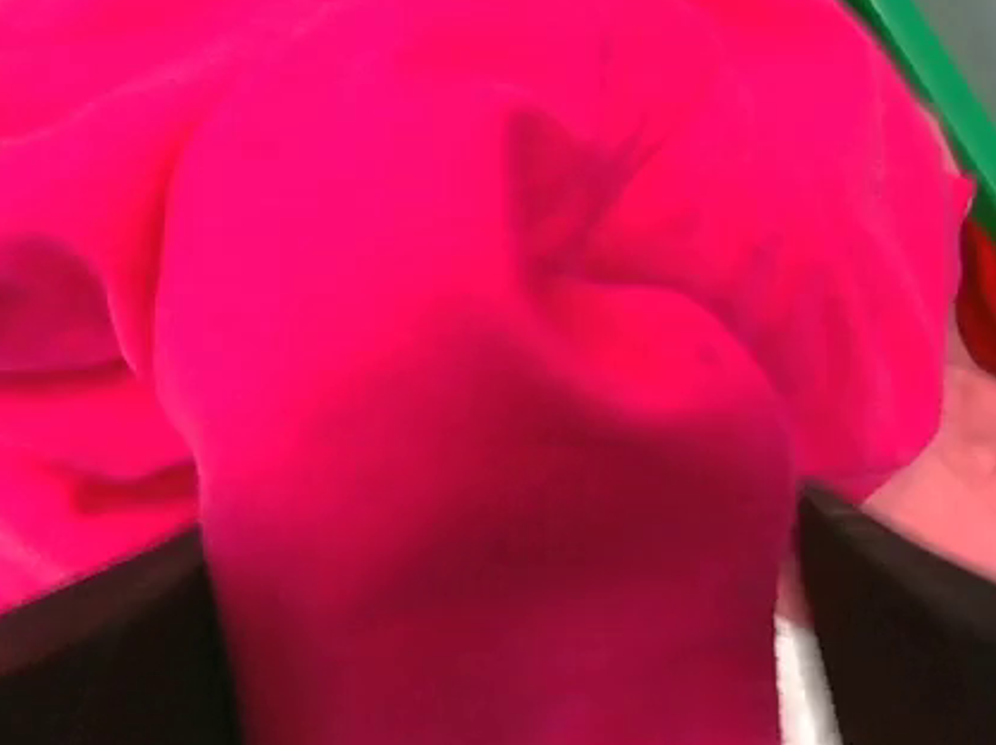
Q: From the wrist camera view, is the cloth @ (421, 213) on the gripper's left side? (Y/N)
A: Y.
